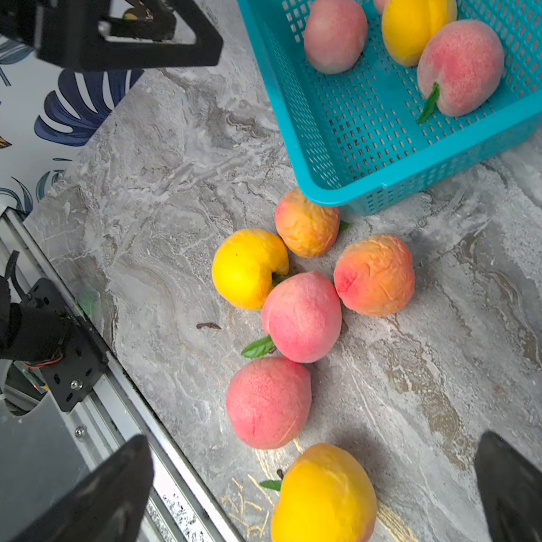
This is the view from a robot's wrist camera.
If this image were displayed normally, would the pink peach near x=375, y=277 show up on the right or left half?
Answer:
right
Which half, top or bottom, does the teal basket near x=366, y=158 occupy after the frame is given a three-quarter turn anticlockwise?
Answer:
bottom
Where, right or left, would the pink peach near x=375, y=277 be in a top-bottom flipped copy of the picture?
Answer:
right
